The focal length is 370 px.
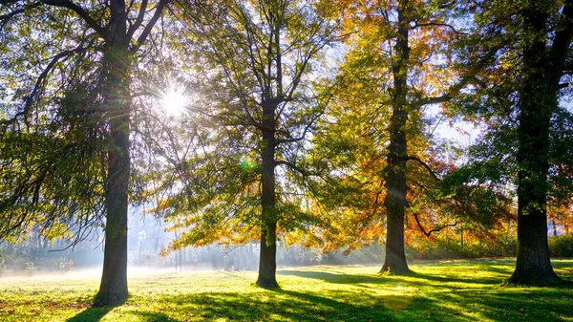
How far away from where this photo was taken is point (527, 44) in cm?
1131

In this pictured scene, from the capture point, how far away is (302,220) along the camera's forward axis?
460 inches

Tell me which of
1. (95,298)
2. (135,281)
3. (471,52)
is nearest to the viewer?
(95,298)

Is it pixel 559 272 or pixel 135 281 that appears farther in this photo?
pixel 135 281

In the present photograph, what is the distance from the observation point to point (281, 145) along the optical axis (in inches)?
560

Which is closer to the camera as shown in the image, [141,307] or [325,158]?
[141,307]

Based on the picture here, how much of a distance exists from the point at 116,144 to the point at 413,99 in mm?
11671

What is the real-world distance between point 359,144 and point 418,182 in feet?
18.4

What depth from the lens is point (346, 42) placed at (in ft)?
59.6

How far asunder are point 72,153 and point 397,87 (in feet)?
48.3

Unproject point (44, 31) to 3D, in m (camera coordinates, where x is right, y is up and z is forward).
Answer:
(-6.93, 3.72, 10.45)

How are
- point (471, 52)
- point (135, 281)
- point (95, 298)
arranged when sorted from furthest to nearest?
point (135, 281), point (471, 52), point (95, 298)

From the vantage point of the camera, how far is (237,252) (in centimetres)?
5797

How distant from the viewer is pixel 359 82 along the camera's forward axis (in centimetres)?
1517

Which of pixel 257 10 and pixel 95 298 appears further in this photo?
pixel 257 10

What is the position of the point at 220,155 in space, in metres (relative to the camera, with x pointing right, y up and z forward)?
(-2.29, 0.20, 12.58)

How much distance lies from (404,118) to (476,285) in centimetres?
707

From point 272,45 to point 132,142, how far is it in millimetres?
7419

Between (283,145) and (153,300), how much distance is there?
22.8ft

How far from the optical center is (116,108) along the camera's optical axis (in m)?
7.47

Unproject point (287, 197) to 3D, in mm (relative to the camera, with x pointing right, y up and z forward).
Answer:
(56, -1428, 14367)

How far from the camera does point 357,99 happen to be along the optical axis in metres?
16.0

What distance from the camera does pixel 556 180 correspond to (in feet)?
31.0
